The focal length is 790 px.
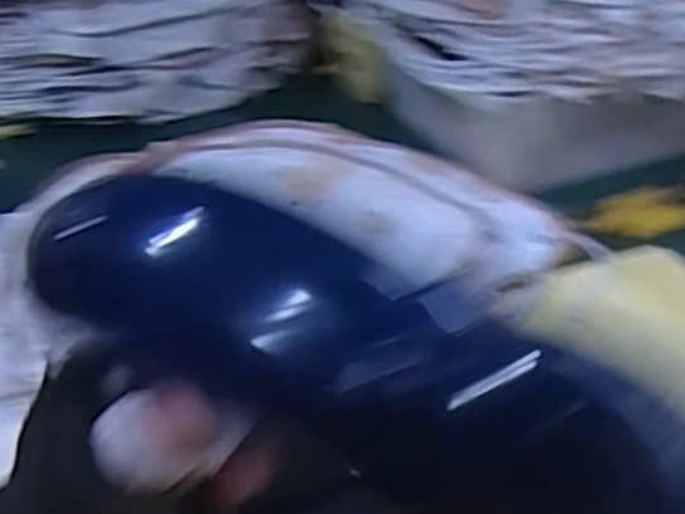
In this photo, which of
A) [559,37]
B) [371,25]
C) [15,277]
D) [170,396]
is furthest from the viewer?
[371,25]

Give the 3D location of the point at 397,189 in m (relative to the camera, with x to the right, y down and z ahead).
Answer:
(0.058, -0.071, 0.817)

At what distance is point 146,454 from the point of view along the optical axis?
16.7 cm

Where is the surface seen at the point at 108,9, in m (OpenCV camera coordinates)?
(-0.355, -0.377, 1.206)

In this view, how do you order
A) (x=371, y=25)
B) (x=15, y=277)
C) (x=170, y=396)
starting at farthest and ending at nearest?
(x=371, y=25) > (x=15, y=277) > (x=170, y=396)

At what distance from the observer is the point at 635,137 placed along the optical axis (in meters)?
0.84

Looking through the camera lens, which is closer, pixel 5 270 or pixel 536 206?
pixel 5 270

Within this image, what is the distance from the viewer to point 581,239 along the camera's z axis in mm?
767

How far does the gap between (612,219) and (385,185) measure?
0.764 feet

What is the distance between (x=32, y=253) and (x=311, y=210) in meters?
0.27

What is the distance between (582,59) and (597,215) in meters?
0.16

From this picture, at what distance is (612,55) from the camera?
796 millimetres

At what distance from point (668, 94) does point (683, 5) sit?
0.11m

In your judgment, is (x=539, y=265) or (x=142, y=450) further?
(x=539, y=265)

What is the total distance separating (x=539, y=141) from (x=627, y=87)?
0.338ft

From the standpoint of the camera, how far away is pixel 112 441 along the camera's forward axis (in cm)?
17.0

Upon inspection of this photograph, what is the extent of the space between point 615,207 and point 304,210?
32.1cm

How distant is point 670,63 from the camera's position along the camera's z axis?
796 mm

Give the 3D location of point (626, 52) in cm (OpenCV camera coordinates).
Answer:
(29.3, -21.1, 79.6)

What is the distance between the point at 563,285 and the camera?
74.7 cm

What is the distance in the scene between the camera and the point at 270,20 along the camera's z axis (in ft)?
3.65

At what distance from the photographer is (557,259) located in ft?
2.53

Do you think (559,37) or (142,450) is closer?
(142,450)
